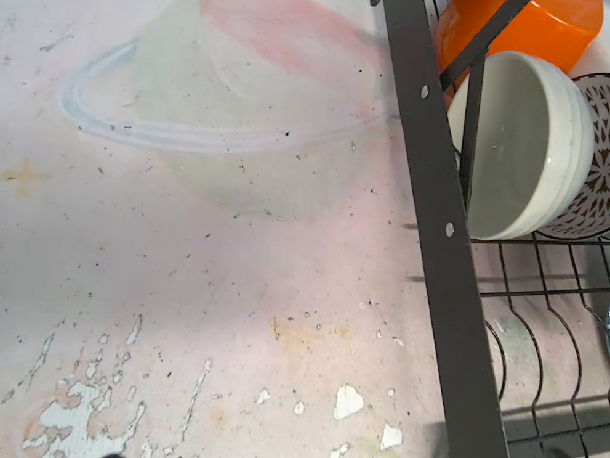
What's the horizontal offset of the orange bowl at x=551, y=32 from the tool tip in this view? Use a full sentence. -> Measured left/right from the fingertips, the orange bowl at x=551, y=32 sits 15.5 centimetres to the right.
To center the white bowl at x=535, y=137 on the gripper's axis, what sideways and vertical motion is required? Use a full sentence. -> The horizontal and vertical correction to target the white bowl at x=535, y=137 is 11.5 centimetres to the right and 2.2 centimetres up.
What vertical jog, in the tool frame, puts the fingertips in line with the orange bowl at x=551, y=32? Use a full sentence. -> In the end effector frame, the vertical misalignment between the approach axis and the orange bowl at x=551, y=32 is 6.8 centimetres up.
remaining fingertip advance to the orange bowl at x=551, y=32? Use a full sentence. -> Only counting the approach direction, the orange bowl at x=551, y=32 is forward of the fingertip plane by 25.3 centimetres.
